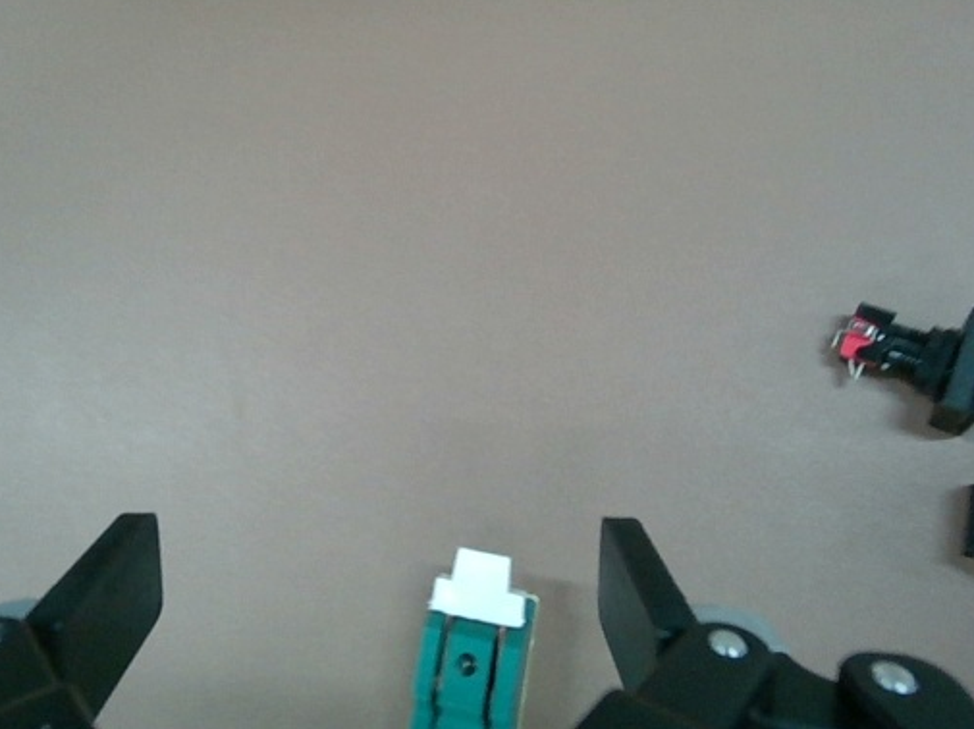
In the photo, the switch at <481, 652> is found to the right of the gripper.
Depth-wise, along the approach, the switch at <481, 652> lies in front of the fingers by 5in.
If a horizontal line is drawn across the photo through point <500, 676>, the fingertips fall above it.
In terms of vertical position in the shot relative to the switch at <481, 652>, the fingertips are further up.
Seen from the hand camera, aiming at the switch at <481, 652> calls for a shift down.
